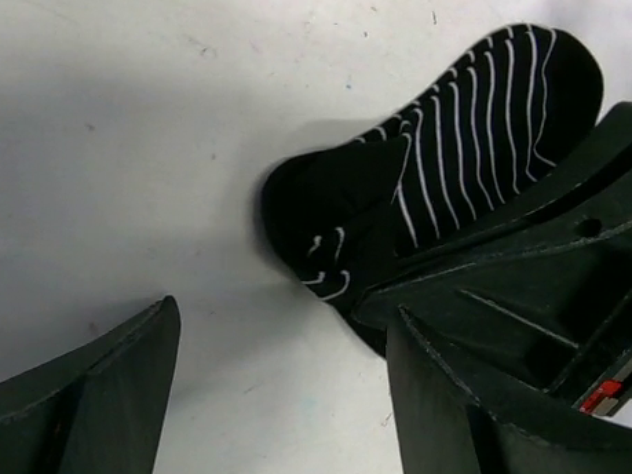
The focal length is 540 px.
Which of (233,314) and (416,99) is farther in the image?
(416,99)

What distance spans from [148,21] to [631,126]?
160 mm

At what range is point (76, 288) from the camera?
13.4 cm

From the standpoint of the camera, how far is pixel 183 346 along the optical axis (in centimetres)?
15.9

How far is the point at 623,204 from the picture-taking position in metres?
0.170

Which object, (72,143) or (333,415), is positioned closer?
(72,143)

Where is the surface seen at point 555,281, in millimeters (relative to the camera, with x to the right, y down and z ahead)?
(82, 15, 185)

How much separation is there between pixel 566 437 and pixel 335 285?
118mm

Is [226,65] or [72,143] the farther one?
[226,65]

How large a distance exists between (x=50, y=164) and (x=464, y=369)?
10.0cm

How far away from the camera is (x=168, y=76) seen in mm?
136

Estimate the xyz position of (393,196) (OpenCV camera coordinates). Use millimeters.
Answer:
(27, -14, 189)

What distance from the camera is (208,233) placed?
15.5 cm

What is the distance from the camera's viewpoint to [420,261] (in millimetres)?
192

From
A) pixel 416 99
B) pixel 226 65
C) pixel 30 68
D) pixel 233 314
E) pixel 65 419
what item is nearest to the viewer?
pixel 65 419

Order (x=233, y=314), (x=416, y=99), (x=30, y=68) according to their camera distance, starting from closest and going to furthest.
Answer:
(x=30, y=68), (x=233, y=314), (x=416, y=99)

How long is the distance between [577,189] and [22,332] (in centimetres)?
17.8

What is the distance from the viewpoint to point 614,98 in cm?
31.3

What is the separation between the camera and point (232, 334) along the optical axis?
6.73 inches

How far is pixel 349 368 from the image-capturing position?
8.47 inches

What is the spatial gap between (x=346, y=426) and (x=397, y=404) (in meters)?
0.100

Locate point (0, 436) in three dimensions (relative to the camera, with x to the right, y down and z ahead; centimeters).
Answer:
(-3.8, 2.4, 6.2)

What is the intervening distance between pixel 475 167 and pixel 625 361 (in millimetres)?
90
